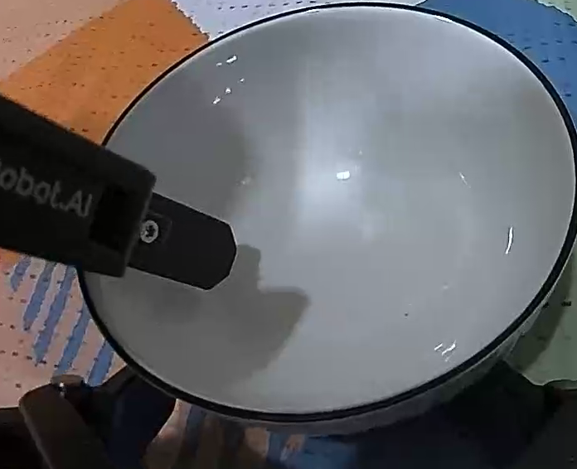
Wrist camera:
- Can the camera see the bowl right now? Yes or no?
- Yes.
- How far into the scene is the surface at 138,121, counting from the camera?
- 5.7 in.
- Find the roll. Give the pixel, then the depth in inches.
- No roll in this image.
